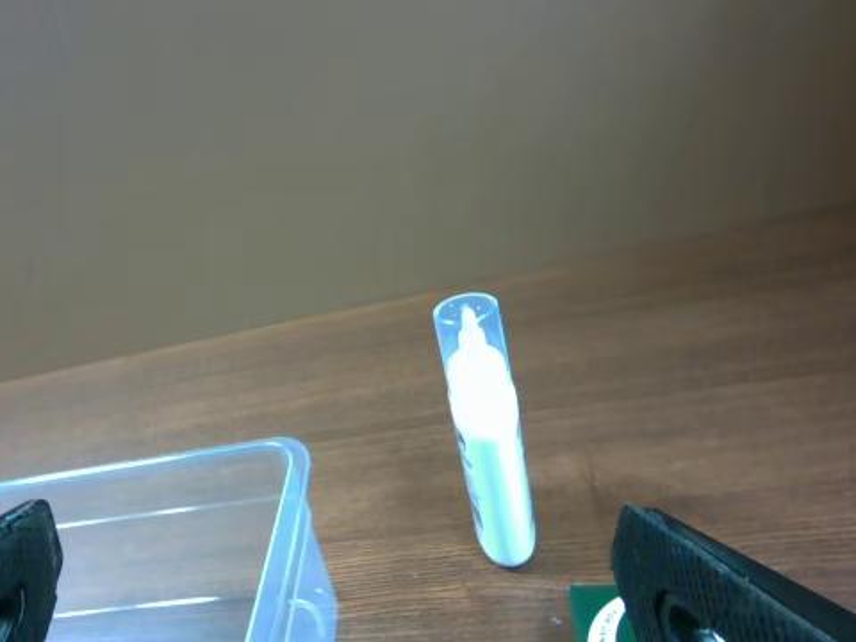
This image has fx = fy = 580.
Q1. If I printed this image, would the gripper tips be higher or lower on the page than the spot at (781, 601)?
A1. higher

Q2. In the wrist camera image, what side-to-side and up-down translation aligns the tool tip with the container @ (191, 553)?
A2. 90 mm left, 180 mm down

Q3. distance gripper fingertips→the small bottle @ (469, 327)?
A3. 177 mm

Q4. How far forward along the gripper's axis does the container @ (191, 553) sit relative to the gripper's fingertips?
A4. 165 mm

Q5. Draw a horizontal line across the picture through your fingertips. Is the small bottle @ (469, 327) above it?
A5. yes

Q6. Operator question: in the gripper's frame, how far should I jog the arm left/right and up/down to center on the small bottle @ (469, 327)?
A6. 52 mm right, 40 mm down

